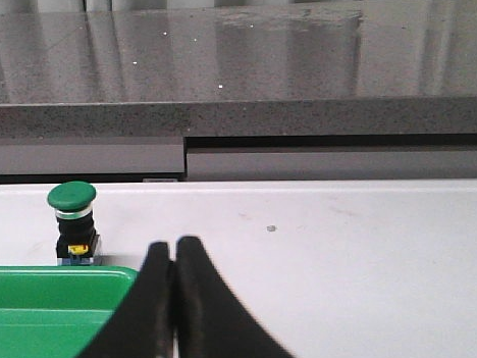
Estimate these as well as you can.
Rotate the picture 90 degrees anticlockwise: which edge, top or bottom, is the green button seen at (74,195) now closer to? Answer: Bottom.
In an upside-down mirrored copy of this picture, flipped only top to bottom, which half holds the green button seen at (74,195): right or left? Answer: Left.
